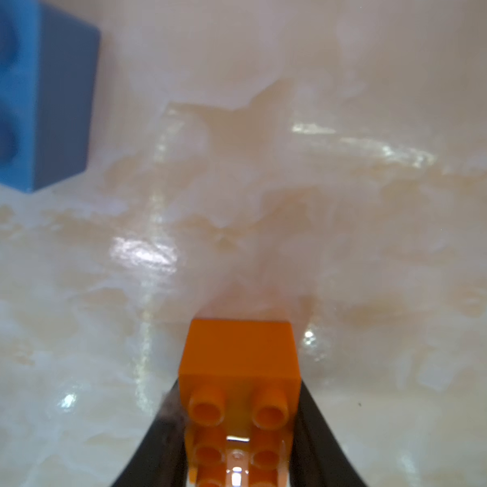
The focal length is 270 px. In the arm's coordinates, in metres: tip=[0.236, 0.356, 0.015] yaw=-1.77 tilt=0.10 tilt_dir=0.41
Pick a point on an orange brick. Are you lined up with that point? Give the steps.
Orange brick: at (239, 358)
Going straight down, the gripper lands at: (233, 395)
Error right in the picture: about 0.002 m
Error up in the picture: about 0.027 m
Picture right, in the arm's axes = (cos(yaw), sin(yaw)) = (cos(-1.77), sin(-1.77)) = (-0.198, -0.980)
Picture up, in the arm's axes = (-sin(yaw), cos(yaw)) = (0.980, -0.198)
Move = error right * picture right + error up * picture up = 0.002 * (-0.198, -0.980) + 0.027 * (0.980, -0.198) = (0.026, -0.007) m
New position = tip + move = (0.236, 0.356) + (0.026, -0.007) = (0.262, 0.349) m
Distance to move = sqrt(0.026^2 + (-0.007)^2) = 0.027 m
Lined up (within 0.02 m)? 0.027 >= 0.02, so no
